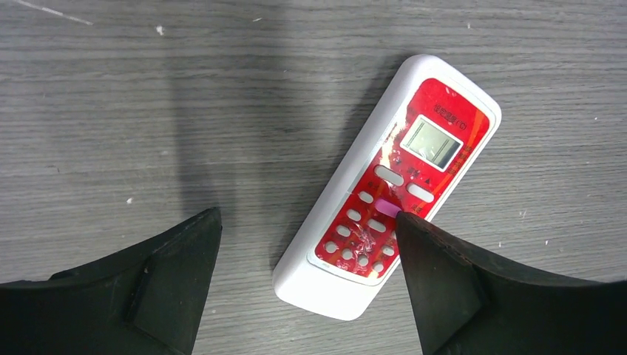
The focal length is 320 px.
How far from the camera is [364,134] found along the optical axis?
0.452ft

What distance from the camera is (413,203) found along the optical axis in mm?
148

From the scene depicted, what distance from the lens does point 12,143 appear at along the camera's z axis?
12.4 cm

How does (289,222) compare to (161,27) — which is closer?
(161,27)

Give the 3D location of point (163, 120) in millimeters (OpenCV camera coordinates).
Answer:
(-62, -24, 131)

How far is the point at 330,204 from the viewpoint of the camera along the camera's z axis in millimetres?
142

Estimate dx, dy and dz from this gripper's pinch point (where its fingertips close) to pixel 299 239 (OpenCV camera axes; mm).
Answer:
(-4, 10, -1)

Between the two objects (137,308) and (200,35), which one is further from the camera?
(200,35)

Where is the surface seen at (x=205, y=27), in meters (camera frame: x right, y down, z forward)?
(-0.042, -0.058, 0.122)

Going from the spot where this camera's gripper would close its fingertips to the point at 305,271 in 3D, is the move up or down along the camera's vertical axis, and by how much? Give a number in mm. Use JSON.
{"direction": "down", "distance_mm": 25}

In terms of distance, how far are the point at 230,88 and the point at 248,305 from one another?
4.53 inches

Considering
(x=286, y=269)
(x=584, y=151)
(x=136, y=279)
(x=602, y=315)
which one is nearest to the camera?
(x=602, y=315)

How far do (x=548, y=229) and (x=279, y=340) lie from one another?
17.8 cm

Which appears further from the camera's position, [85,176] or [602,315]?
[85,176]

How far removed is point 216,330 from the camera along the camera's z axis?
0.578 feet

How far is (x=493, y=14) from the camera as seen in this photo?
0.141 metres

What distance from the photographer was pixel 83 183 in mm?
134

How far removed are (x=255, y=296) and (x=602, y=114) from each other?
21.2 cm

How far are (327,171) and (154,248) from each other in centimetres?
8.3

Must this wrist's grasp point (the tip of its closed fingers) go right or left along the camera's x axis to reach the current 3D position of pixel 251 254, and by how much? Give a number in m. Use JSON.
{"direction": "left", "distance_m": 0.028}

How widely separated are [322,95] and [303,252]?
2.78 inches

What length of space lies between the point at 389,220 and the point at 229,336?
11.3 centimetres

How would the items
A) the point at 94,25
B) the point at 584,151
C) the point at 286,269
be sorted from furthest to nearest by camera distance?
1. the point at 584,151
2. the point at 286,269
3. the point at 94,25

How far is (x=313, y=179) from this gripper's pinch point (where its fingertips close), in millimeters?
19

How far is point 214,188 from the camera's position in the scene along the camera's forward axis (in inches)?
5.75

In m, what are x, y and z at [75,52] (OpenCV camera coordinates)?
(-0.088, -0.046, 0.117)

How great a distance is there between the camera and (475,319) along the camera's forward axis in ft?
0.252
